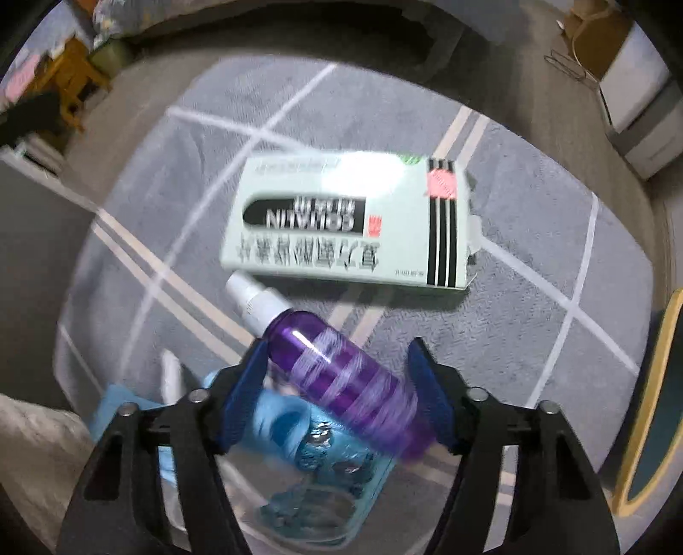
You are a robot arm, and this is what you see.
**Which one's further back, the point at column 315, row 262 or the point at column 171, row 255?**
point at column 171, row 255

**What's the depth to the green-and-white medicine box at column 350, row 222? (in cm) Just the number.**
12.3

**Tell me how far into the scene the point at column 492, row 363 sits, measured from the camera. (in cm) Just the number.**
12.2

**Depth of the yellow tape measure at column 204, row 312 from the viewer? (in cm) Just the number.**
No yellow tape measure in this image

